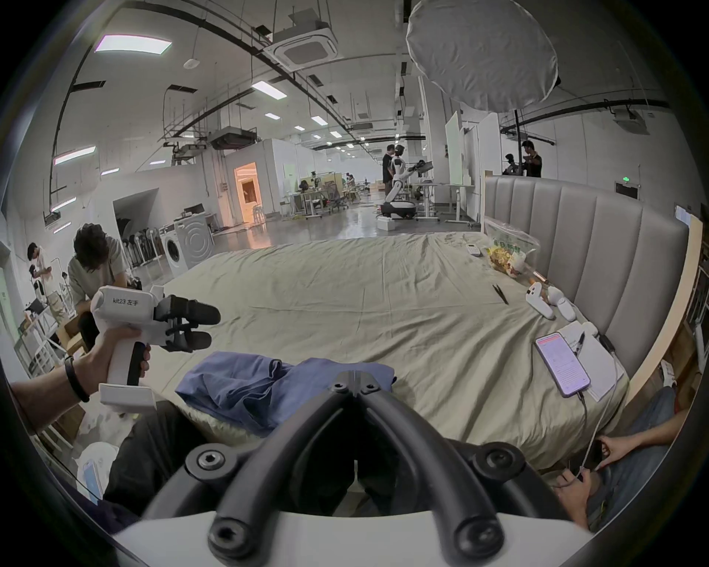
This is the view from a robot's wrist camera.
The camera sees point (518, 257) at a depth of 0.54 m.
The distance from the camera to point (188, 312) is 0.27 m.
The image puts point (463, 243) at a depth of 0.96 m.
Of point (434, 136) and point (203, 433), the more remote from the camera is point (434, 136).
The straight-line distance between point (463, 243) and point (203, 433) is 1.20 m.
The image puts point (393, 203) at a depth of 3.97 m.
